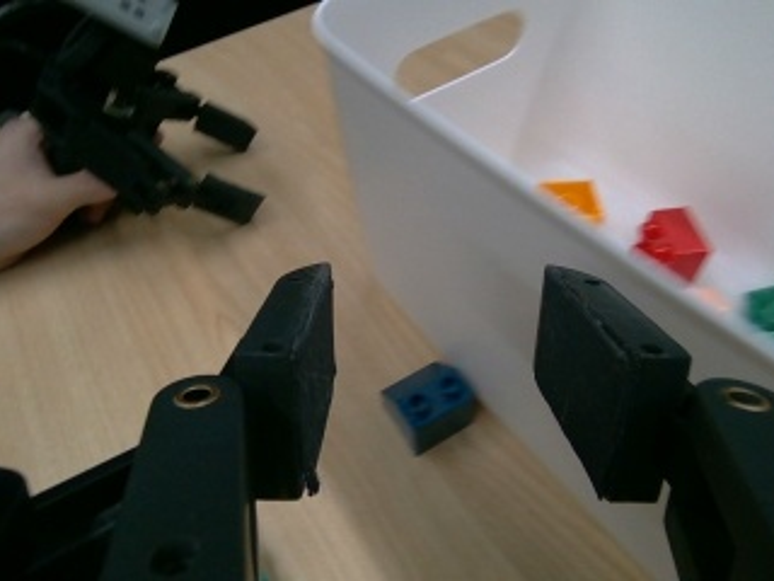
Input: Where along the depth axis is the small blue block seen at (431, 405), counting from the camera in centimetres?
Output: 22.6
Input: Can you tell whether the small blue block seen at (431, 405) is broader than 8 cm? Answer yes or no.
Output: no
Input: What is the Euclidean distance between the small blue block seen at (431, 405) and the white bin seen at (719, 105) in centimetres?
Output: 20.3
Input: The white bin seen at (719, 105) — depth in centimetres?
Output: 25.5
